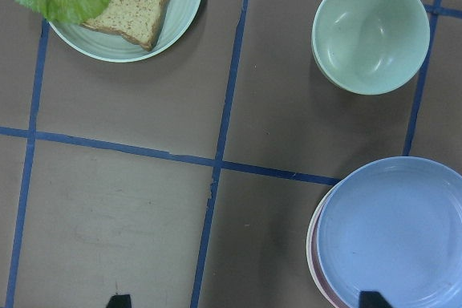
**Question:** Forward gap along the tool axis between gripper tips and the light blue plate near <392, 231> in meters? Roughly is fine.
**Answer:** 0.33 metres

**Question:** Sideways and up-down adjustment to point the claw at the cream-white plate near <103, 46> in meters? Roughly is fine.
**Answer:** 0.15 metres to the left; 0.17 metres up

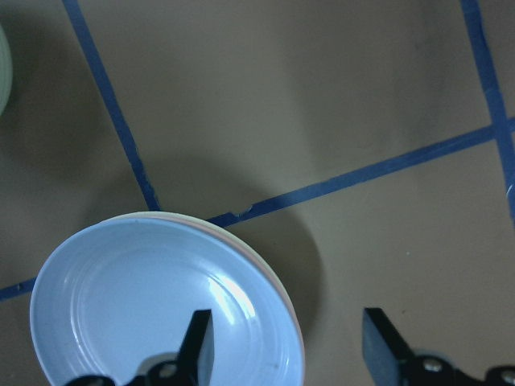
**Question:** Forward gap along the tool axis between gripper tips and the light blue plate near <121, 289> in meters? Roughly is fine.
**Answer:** 0.13 metres

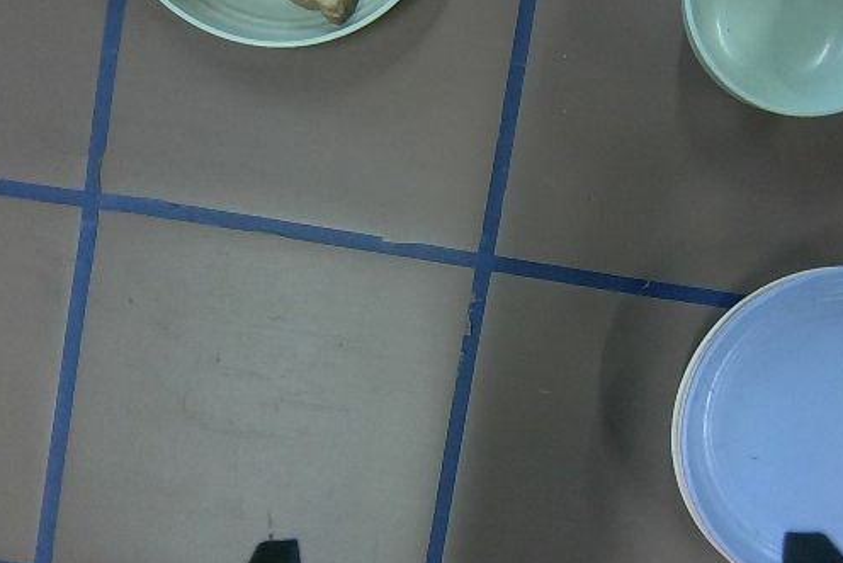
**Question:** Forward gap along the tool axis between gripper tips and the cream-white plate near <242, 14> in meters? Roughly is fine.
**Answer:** 0.33 metres

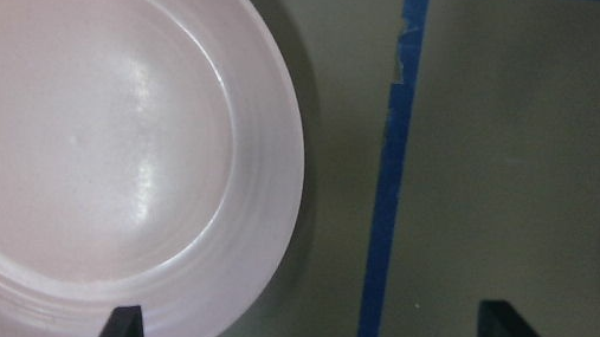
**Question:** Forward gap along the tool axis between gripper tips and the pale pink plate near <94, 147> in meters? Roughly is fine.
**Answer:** 0.09 metres

